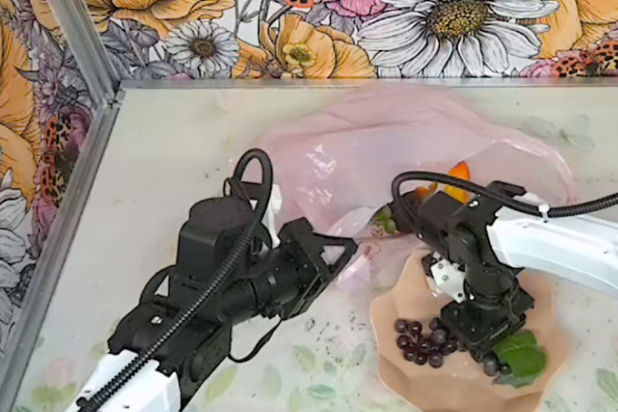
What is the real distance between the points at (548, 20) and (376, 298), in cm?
57.4
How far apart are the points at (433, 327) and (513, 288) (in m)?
0.15
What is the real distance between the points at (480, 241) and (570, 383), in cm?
31.1
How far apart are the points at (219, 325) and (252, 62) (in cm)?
72.3
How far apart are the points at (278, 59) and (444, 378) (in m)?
0.65
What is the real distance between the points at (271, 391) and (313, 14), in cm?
61.3
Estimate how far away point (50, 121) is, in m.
1.10
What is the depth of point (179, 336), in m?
0.54
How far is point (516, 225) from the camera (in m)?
0.67
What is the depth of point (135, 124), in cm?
120.1
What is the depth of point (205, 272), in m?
0.60
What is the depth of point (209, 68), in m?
1.27
